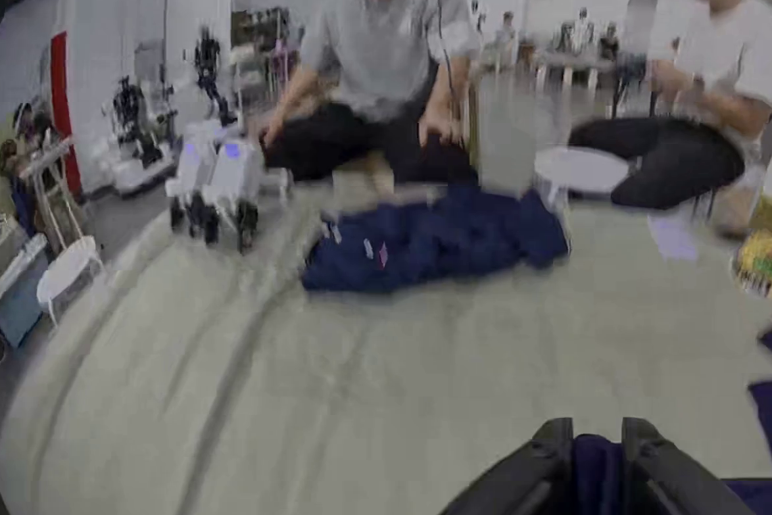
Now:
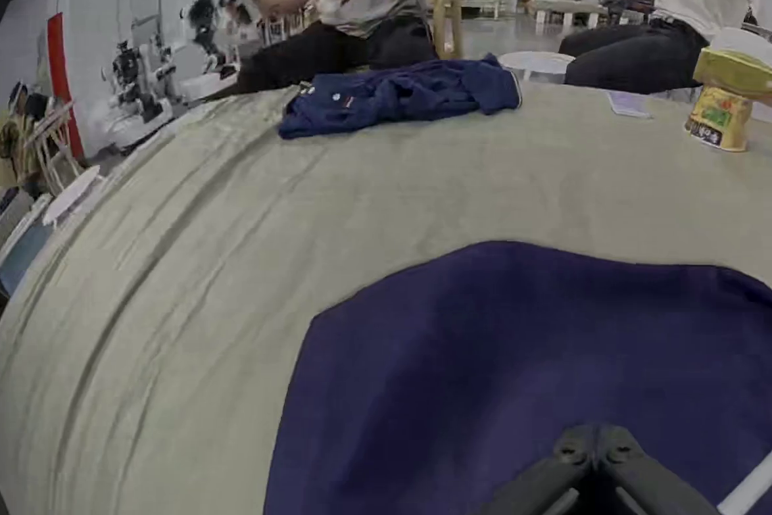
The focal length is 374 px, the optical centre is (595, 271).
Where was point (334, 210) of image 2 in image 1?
[408, 436]
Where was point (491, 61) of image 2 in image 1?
[533, 195]
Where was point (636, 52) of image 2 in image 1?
[668, 165]
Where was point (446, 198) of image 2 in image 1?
[529, 422]
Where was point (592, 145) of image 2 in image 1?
[653, 317]
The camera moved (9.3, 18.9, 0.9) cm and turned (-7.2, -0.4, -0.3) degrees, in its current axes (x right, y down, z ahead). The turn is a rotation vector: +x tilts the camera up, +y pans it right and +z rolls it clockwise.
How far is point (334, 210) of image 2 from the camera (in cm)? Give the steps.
In image 1: (408, 436)
Lens distortion: too large to triangulate
Estimated depth ~ 33.6 cm
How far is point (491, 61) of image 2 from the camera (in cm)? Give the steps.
In image 1: (533, 195)
Lens distortion: too large to triangulate
Estimated depth ~ 64.3 cm
